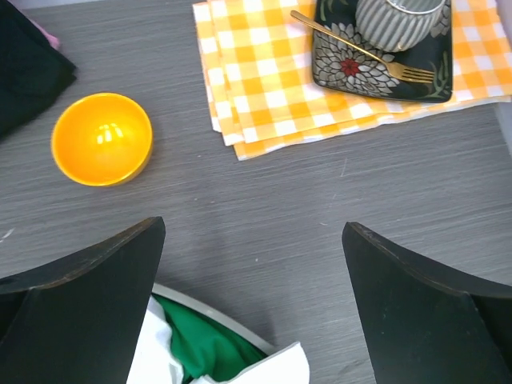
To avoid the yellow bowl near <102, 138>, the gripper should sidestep right.
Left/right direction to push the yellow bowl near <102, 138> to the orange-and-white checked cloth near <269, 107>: right.
